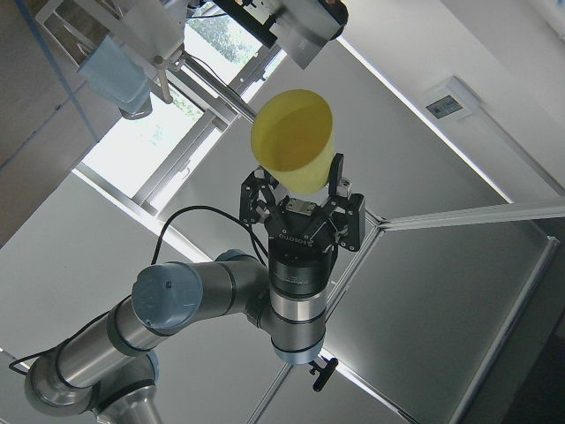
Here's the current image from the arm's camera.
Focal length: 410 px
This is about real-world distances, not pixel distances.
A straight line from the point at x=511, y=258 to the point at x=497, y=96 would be 133 cm long.
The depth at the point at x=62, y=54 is 72 cm.
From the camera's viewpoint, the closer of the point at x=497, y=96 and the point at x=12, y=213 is the point at x=12, y=213.
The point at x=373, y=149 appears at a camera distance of 286 cm.
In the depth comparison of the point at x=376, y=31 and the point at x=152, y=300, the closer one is the point at x=152, y=300.
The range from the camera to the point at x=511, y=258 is 306 cm.
